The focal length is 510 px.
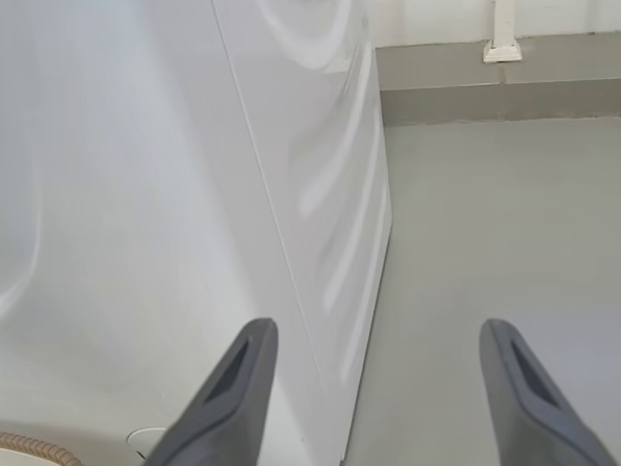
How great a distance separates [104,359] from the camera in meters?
0.32

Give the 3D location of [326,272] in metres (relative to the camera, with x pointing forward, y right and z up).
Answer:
(0.382, 0.012, -0.030)

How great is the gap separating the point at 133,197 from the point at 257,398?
0.567 ft

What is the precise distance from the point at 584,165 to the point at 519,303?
0.29m

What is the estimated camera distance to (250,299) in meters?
0.26

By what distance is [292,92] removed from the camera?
0.30 meters

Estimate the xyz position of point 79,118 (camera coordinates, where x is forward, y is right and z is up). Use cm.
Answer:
(21.1, -9.0, 4.5)

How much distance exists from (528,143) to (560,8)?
295 millimetres

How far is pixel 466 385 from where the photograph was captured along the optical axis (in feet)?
1.57

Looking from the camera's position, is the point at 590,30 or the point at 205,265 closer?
the point at 205,265

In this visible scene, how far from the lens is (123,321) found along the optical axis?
0.29m

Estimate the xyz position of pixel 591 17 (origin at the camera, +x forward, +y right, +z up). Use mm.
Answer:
(868, 500, 386)

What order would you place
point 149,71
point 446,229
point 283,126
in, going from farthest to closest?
1. point 446,229
2. point 283,126
3. point 149,71

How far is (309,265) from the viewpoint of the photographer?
34.2 centimetres

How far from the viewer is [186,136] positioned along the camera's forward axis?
8.14 inches

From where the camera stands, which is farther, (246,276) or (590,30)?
(590,30)

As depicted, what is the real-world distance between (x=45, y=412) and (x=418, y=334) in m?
0.35

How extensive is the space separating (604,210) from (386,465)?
1.425 feet

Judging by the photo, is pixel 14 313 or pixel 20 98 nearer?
pixel 20 98

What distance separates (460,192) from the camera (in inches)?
28.05

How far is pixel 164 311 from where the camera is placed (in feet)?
0.92

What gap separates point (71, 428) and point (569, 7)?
964mm

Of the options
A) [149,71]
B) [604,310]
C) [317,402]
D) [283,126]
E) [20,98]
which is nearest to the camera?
[149,71]
